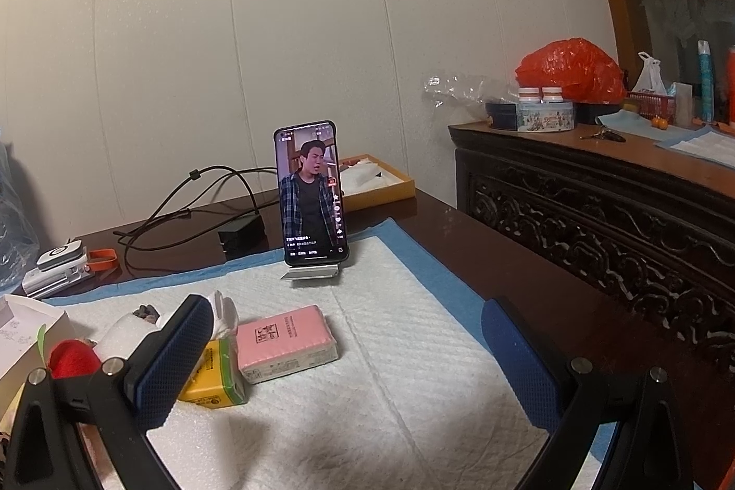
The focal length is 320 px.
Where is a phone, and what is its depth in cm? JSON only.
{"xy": [313, 228], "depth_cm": 35.6}
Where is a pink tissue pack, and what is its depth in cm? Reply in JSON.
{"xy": [293, 341], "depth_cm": 21.3}
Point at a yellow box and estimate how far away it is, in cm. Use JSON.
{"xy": [215, 386], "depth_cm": 17.7}
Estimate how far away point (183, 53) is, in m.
0.643
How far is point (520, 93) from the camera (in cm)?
65.9
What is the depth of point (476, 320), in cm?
23.8
